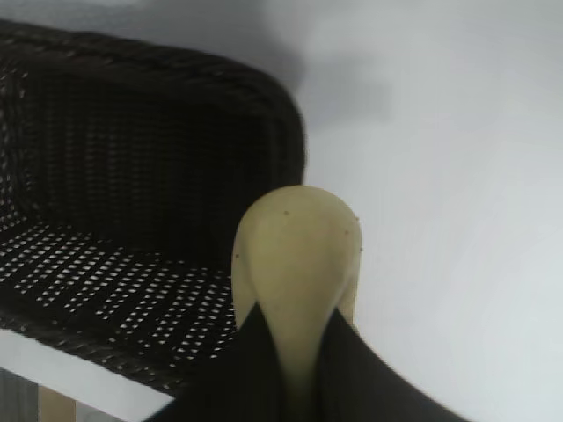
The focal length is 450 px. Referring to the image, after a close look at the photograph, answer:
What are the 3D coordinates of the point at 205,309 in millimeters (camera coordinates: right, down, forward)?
(-57, 73, 308)

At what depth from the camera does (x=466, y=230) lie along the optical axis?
0.280m

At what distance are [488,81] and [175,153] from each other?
0.213 m

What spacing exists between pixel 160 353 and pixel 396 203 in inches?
6.98

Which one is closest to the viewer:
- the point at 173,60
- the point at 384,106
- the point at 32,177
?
the point at 173,60

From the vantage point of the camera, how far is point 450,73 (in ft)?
0.857

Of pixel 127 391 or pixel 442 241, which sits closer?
pixel 442 241

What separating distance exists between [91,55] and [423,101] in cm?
18.7

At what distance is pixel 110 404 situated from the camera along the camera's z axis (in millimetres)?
427

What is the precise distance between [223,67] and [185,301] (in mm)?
176

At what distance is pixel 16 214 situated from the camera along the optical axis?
0.370m

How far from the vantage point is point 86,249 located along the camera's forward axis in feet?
1.144

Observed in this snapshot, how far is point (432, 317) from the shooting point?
299 millimetres

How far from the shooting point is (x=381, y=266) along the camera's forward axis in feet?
0.991

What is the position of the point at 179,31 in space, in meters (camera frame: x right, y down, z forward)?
(-0.075, -0.120, 0.305)

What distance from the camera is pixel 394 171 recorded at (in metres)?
0.285

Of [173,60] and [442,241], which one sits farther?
[442,241]

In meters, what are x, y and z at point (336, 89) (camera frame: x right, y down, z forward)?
(0.031, -0.074, 0.282)

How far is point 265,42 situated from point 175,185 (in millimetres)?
123

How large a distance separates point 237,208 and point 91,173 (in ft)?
0.415

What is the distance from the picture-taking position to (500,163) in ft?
0.867

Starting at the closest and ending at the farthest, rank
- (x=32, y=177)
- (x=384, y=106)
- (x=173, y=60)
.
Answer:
1. (x=173, y=60)
2. (x=384, y=106)
3. (x=32, y=177)

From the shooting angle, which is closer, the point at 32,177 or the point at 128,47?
the point at 128,47
